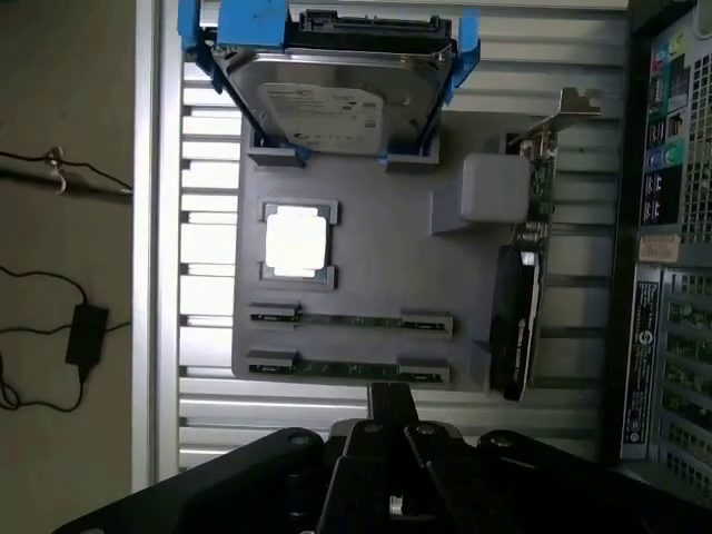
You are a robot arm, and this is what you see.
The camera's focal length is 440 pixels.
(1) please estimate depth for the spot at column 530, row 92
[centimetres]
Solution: 32.6 cm.
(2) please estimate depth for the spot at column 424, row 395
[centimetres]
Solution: 33.8 cm.
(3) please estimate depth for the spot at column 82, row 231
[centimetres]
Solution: 120.1 cm.
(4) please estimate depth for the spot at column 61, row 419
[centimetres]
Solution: 124.2 cm.
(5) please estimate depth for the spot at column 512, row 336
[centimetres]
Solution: 25.6 cm.
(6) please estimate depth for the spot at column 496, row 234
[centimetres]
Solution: 32.1 cm.
